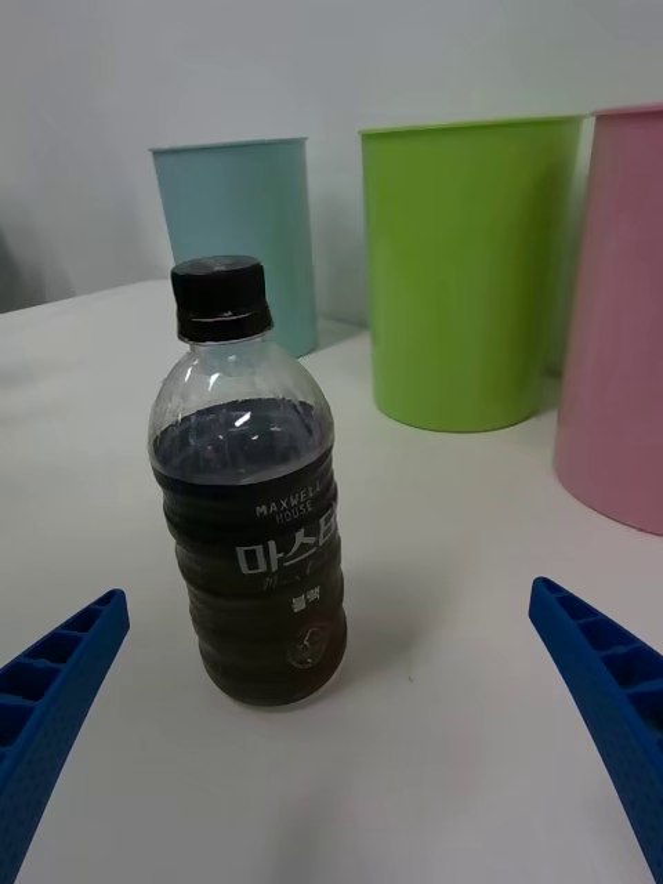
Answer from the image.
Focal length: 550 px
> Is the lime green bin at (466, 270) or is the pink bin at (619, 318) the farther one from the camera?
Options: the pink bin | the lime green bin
the lime green bin
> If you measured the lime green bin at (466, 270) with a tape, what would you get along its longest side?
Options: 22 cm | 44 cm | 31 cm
22 cm
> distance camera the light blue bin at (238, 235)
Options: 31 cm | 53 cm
53 cm
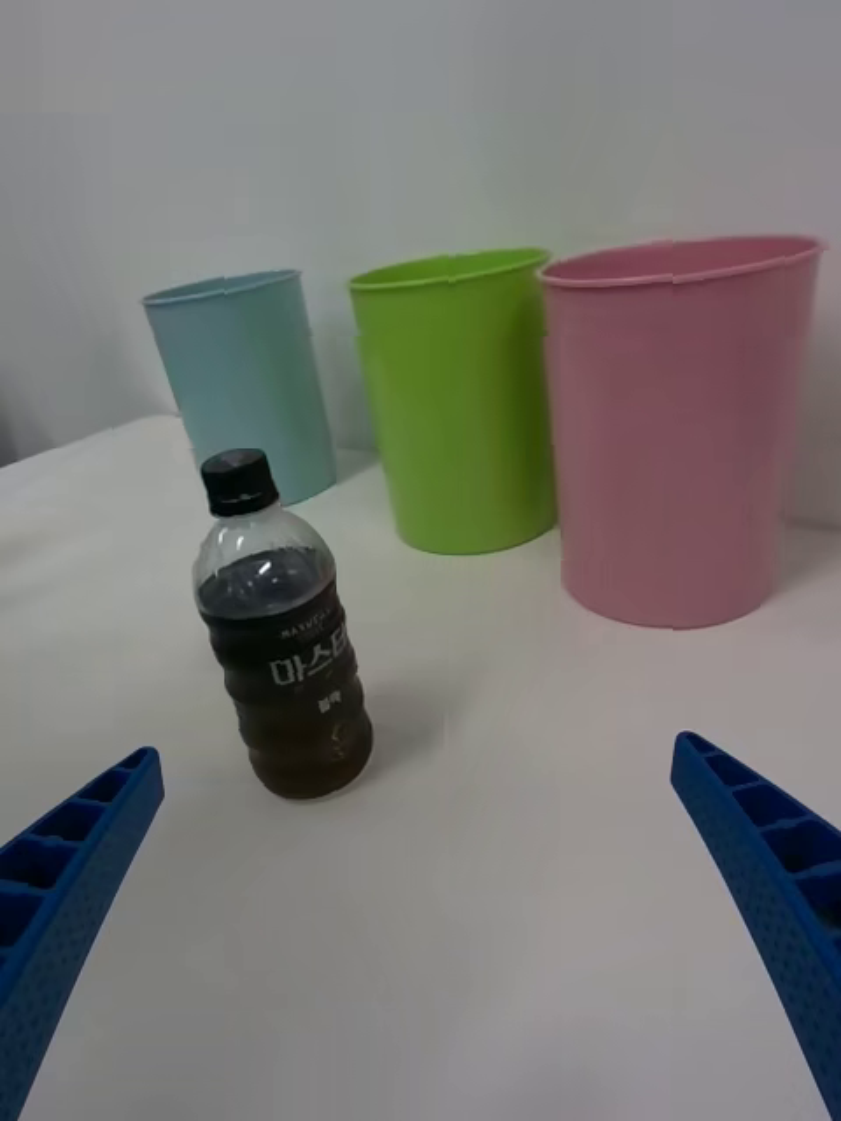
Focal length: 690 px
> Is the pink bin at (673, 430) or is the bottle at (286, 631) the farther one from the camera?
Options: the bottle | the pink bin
the pink bin
